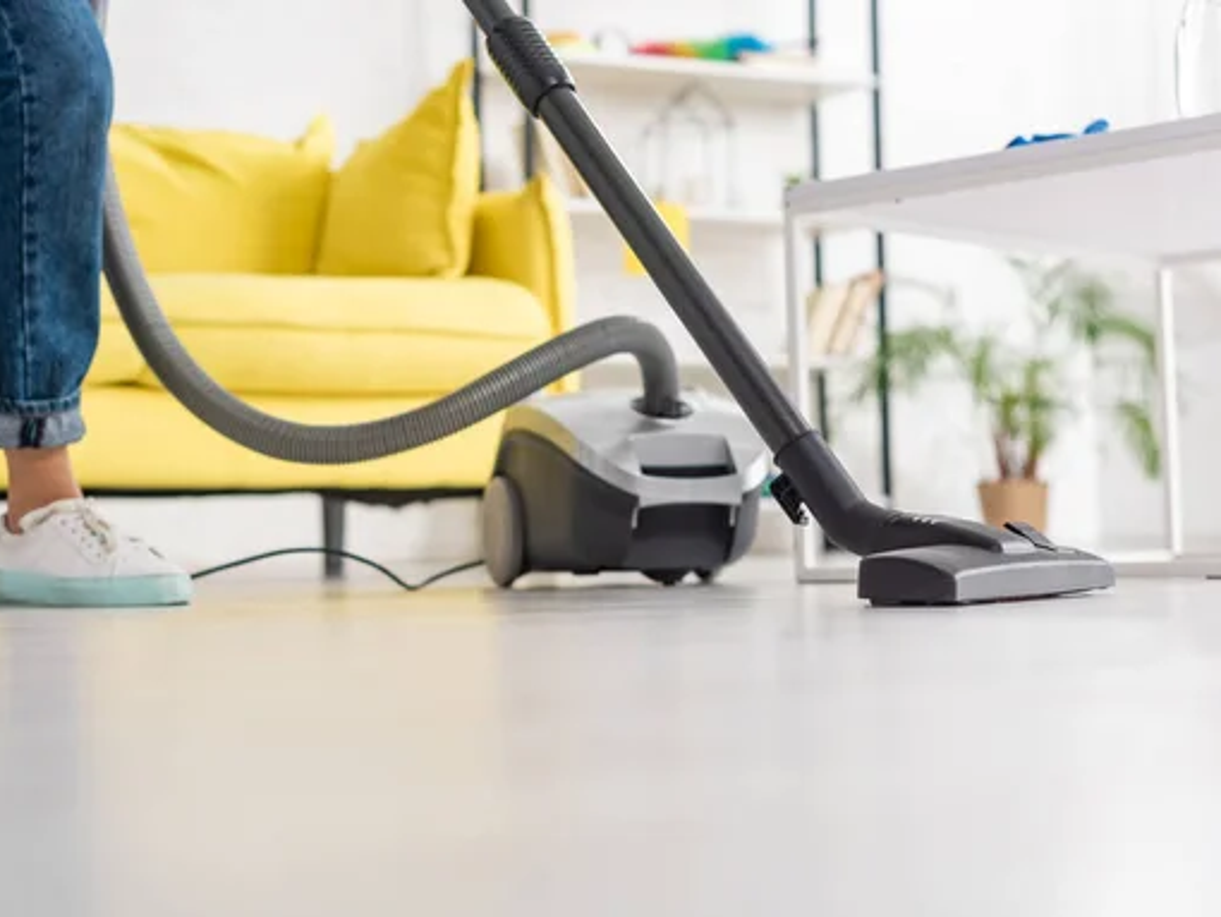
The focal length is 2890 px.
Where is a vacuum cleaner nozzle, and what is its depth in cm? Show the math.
Location: (980, 571)
Edges: (860, 575), (1109, 566)
Apparent size = sqrt((1109 - 860)^2 + (575 - 566)^2) = 249 px
True size ≈ 26.9 cm
Depth = focal length * true size / apparent size = 2890 * 26.9 / 249 = 312.2 cm
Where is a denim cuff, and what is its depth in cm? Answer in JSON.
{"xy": [29, 424], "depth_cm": 342.4}
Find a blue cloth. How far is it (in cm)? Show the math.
Location: (1054, 137)
Edges: (1006, 144), (1109, 125)
Apparent size = sqrt((1109 - 1006)^2 + (144 - 125)^2) = 105 px
True size ≈ 13.6 cm
Depth = focal length * true size / apparent size = 2890 * 13.6 / 105 = 374.3 cm
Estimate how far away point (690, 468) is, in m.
3.890
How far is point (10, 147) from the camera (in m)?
3.381
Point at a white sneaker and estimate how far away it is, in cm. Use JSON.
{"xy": [80, 563], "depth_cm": 344.7}
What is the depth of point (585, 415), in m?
3.888
